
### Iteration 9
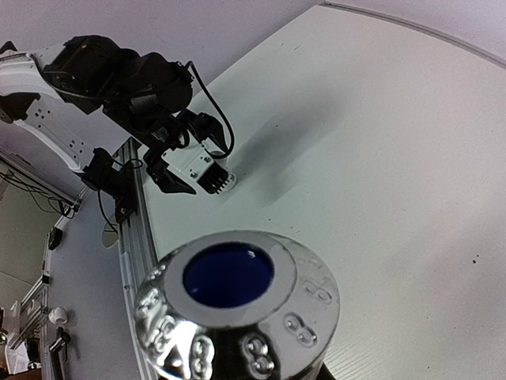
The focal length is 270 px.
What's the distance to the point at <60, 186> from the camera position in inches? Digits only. 30.3
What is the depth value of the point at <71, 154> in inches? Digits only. 20.1
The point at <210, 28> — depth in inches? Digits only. 25.9
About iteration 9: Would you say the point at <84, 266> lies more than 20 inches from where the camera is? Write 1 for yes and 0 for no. 1
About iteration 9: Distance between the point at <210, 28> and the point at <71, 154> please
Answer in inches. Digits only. 19.2

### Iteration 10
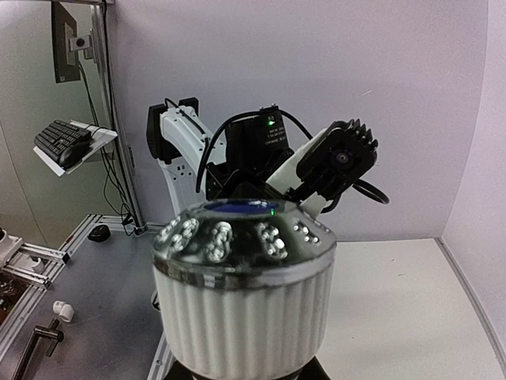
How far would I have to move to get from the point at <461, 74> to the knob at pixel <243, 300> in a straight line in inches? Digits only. 33.7
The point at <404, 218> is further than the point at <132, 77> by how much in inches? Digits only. 5.1
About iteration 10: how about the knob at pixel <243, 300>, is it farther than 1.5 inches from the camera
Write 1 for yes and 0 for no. 1

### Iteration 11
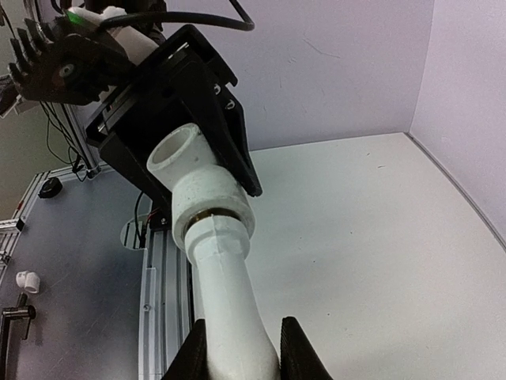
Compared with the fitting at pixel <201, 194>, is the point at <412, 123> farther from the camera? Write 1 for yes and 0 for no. 1
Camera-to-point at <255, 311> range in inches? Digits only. 3.1
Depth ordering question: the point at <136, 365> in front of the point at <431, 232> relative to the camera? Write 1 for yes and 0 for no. 1
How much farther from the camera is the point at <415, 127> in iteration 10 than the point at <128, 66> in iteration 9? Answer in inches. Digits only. 15.2
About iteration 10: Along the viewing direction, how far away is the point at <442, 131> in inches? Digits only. 25.2
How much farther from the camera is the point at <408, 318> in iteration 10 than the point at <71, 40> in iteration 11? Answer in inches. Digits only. 18.2
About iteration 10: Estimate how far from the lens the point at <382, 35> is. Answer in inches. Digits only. 21.5
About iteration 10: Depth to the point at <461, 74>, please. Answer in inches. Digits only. 21.7
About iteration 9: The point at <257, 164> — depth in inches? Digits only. 18.7
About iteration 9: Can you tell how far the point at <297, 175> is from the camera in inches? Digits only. 16.4
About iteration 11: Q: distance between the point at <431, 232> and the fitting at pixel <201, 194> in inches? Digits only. 23.3
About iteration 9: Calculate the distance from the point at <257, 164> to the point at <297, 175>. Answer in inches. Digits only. 3.4
